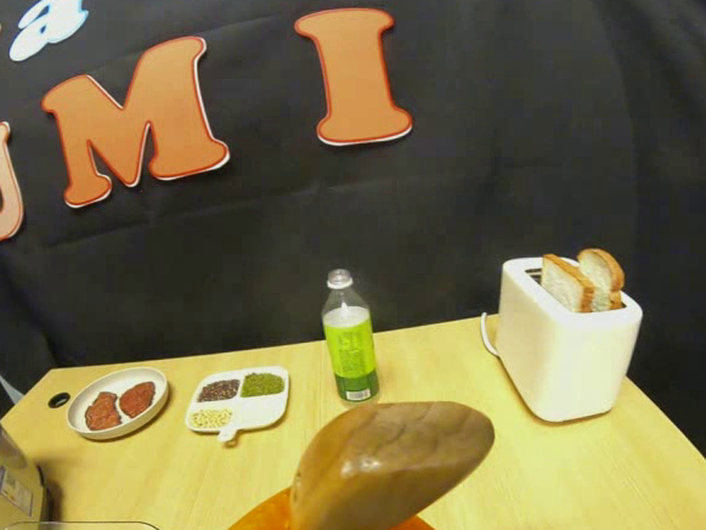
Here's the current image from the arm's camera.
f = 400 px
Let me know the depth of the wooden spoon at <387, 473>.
6 centimeters
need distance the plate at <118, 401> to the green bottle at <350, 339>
45 centimeters
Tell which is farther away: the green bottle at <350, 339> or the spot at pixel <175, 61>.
the spot at pixel <175, 61>
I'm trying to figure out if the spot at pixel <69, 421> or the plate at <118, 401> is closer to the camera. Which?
the spot at pixel <69, 421>
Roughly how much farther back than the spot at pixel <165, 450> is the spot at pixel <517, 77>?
17 centimeters
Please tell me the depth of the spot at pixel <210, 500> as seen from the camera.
34 centimeters
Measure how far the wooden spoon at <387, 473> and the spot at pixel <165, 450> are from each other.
52 centimeters
